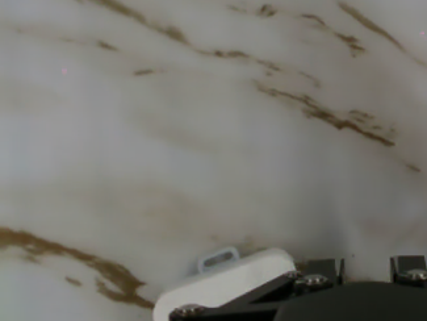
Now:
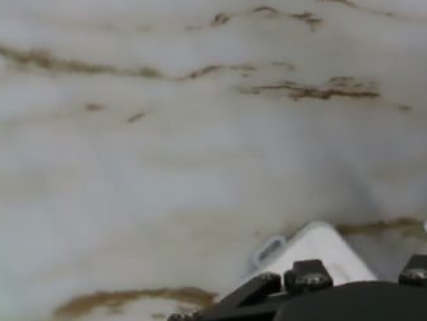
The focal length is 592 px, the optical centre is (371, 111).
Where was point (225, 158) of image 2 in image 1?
[215, 148]
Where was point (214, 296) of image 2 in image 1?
[141, 285]
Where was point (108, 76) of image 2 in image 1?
[133, 22]
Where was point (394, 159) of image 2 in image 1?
[384, 216]
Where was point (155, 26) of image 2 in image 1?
out of view
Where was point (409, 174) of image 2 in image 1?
[393, 237]
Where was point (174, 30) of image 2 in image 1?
[217, 3]
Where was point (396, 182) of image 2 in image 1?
[377, 240]
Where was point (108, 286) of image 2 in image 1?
[41, 233]
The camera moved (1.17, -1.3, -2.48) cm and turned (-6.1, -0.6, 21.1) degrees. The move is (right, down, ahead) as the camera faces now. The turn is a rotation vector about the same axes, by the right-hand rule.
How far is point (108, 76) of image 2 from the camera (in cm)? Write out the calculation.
In image 1: (133, 22)
Lens distortion: small
Without the rotation = (133, 22) rotated by (6.1, 0.6, -21.1) degrees = (109, 51)
Disparity in y = 51 - 76 = -25 px
Pixels from centre = 51 - 111 = -60 px
Depth = (focal length * move down - pixels from centre * move ahead) / disparity = (592 * (-1.3) - (-60) * (-2.48)) / (-25) = (-769.6 - 148.8) / (-25) = -918.4 / (-25) = 36.7 cm
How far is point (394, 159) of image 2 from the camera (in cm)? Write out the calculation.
In image 1: (384, 216)
Lens distortion: small
Without the rotation = (384, 216) rotated by (6.1, 0.6, -21.1) degrees = (415, 141)
Disparity in x = 415 - 394 = 21 px
Pixels from centre = 415 - 371 = 44 px
Depth = (focal length * move right - pixels from centre * move ahead) / disparity = (592 * 1.17 - 44 * (-2.48)) / 21 = (692.64 - (-109.12)) / 21 = 801.76 / 21 = 38.2 cm
